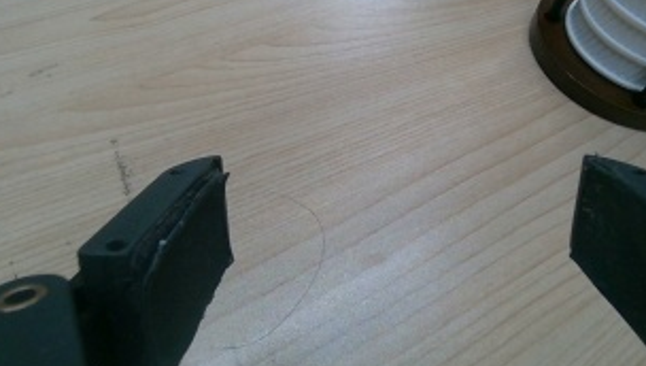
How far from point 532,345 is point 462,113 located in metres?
0.102

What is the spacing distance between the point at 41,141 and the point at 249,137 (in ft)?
0.276

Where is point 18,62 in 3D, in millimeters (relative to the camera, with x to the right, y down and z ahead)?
(-140, -55, 215)

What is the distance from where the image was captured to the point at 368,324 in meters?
0.161

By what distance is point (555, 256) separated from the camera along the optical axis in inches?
6.88

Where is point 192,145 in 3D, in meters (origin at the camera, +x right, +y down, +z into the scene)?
(-0.054, -0.016, 0.196)

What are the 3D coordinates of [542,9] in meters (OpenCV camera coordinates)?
(0.118, -0.093, 0.233)

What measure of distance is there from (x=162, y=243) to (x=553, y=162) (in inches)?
7.02

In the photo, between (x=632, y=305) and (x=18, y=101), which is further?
(x=18, y=101)

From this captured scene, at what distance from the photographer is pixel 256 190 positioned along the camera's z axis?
0.186m

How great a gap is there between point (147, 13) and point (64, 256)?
0.426 feet

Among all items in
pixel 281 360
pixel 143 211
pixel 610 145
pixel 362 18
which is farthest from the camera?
pixel 362 18

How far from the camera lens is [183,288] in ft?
0.262

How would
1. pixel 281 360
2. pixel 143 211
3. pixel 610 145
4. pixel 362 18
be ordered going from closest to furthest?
pixel 143 211 < pixel 281 360 < pixel 610 145 < pixel 362 18

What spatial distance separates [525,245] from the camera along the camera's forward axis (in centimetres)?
17.7

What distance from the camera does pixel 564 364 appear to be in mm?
155

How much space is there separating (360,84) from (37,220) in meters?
0.143

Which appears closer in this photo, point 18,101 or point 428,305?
point 428,305

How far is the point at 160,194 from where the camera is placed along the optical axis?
8.3 centimetres

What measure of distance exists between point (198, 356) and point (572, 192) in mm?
159

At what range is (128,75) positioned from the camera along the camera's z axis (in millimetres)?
214

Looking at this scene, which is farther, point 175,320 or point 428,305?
point 428,305

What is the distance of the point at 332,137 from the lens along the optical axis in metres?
0.200
